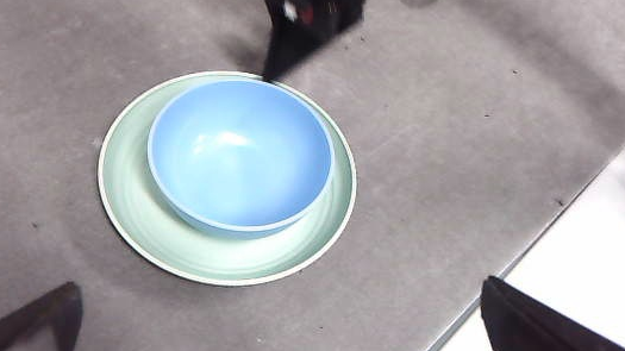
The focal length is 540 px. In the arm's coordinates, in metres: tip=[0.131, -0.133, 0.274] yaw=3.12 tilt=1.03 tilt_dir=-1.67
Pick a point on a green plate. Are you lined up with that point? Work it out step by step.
Green plate: at (197, 256)
Where the gripper would land if it went straight down: below the image
Offset right in the image: about -0.036 m
Offset up in the image: about 0.141 m
Image right, in the arm's axes = (cos(yaw), sin(yaw)) = (cos(3.12), sin(3.12)) = (-1.000, 0.022)
Image up, in the arm's axes = (-sin(yaw), cos(yaw)) = (-0.022, -1.000)
Move = offset right * image right + offset up * image up = -0.036 * (-1.000, 0.022) + 0.141 * (-0.022, -1.000) = (0.033, -0.142) m
New position = tip + move = (0.131, -0.133) + (0.033, -0.142) = (0.164, -0.275) m
Distance to move = sqrt(0.033^2 + (-0.142)^2) = 0.146 m
Lined up (within 0.02 m)? 0.146 >= 0.02, so no
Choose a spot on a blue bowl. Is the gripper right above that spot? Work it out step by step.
Blue bowl: at (242, 151)
Where the gripper would land if it went straight down: below the image
Offset right in the image: about -0.007 m
Offset up in the image: about 0.238 m
Image right, in the arm's axes = (cos(yaw), sin(yaw)) = (cos(3.12), sin(3.12)) = (-1.000, 0.022)
Image up, in the arm's axes = (-sin(yaw), cos(yaw)) = (-0.022, -1.000)
Move = offset right * image right + offset up * image up = -0.007 * (-1.000, 0.022) + 0.238 * (-0.022, -1.000) = (0.002, -0.238) m
New position = tip + move = (0.131, -0.133) + (0.002, -0.238) = (0.133, -0.371) m
Distance to move = sqrt(0.002^2 + (-0.238)^2) = 0.238 m
Lined up (within 0.02 m)? 0.238 >= 0.02, so no
